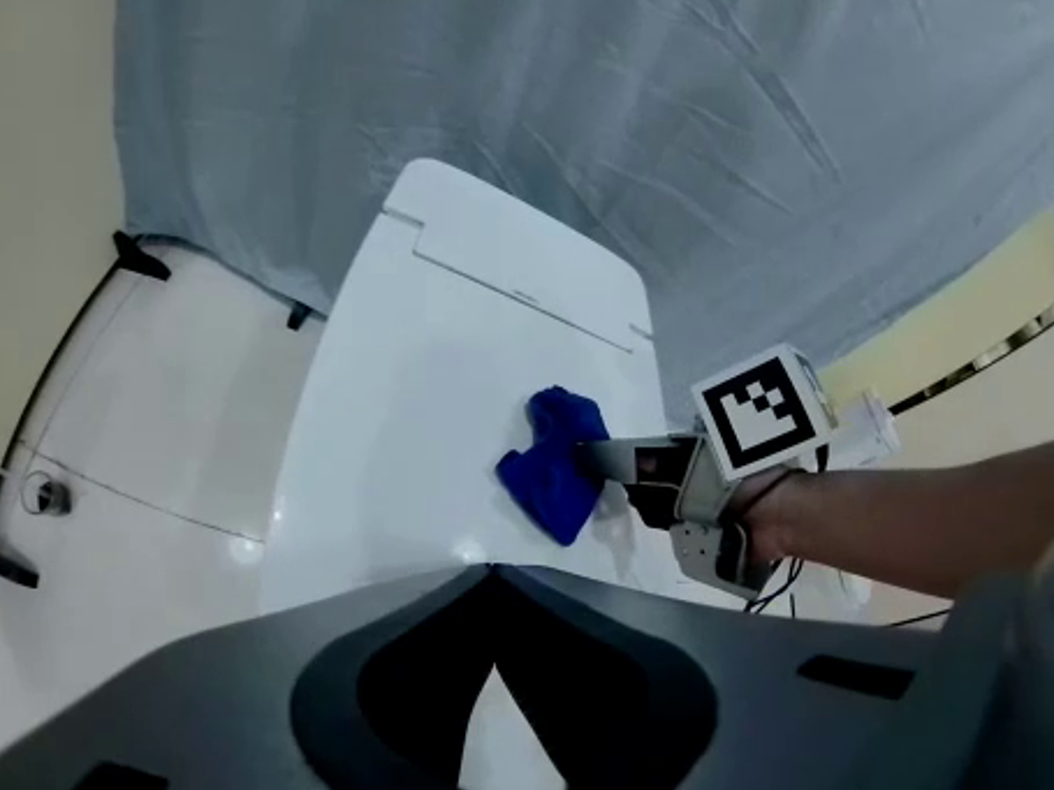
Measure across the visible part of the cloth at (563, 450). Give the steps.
True size ≈ 11.8 cm
Edge pixels: (530, 518), (589, 399)
Size in pixels = √((589 - 530)² + (518 - 399)²) = 133 px
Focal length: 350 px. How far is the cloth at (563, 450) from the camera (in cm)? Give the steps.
Distance = focal length · true size / size in pixels = 350 · 11.8 / 133 = 31.1 cm
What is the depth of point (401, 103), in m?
0.428
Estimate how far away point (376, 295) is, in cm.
29.0
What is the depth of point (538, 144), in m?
0.469
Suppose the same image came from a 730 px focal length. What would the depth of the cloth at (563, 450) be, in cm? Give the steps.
Distance = focal length · true size / size in pixels = 730 · 11.8 / 133 = 64.8 cm
